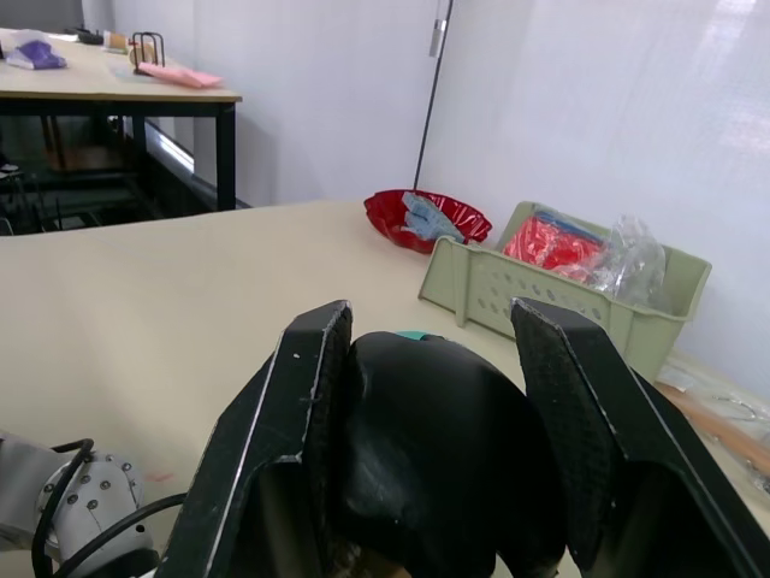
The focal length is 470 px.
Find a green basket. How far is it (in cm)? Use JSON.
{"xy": [474, 282], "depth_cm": 58.9}
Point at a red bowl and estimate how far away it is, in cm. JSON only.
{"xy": [386, 210], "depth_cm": 86.7}
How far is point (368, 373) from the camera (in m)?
0.079
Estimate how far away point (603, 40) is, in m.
0.737
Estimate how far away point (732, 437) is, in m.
0.476
